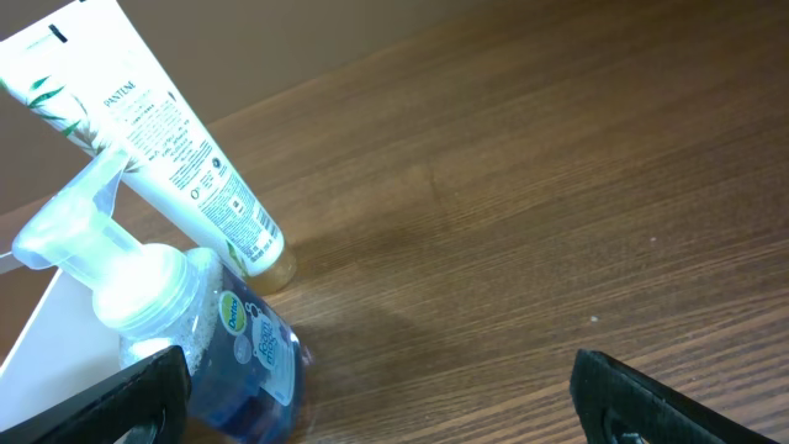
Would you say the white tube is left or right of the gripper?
Hmm, left.
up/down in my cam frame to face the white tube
The gripper should go up.
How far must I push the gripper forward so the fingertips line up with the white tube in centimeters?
Roughly 13.9 centimeters ahead of the tips.
